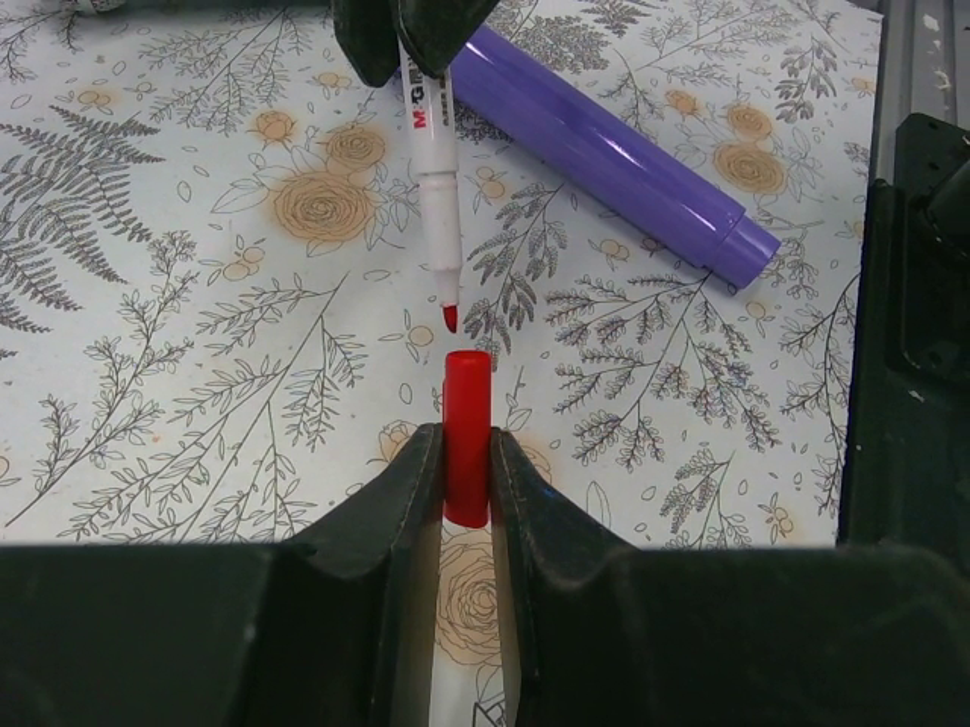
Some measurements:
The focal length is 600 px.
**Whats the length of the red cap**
4.3 centimeters

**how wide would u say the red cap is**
1.1 centimeters

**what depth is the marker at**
12.6 centimeters

